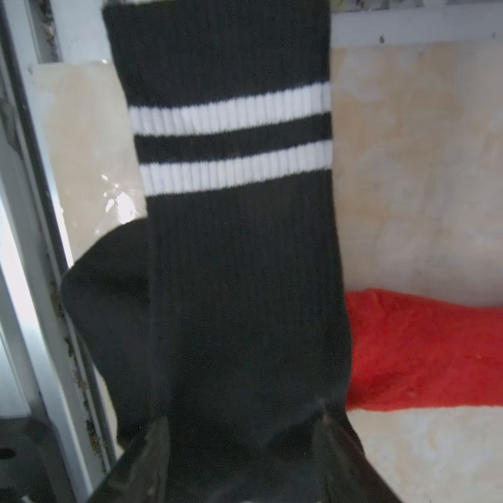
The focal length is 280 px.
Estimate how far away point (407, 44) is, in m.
0.099
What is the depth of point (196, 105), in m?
0.092
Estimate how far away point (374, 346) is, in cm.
11.1
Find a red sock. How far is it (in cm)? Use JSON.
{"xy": [437, 353], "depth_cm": 11.4}
